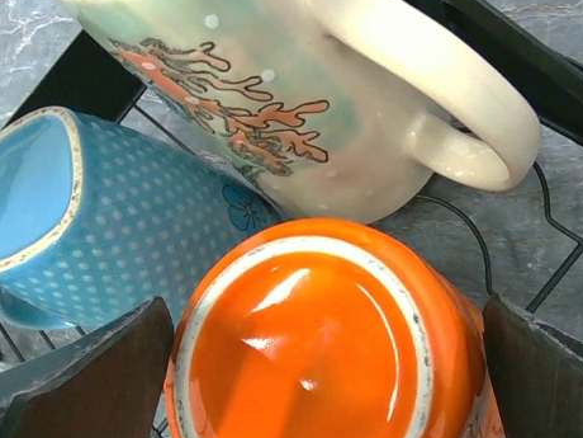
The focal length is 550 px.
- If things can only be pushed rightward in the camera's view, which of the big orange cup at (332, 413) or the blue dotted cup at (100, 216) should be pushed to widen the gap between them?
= the big orange cup
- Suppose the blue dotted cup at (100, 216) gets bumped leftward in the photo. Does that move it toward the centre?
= no
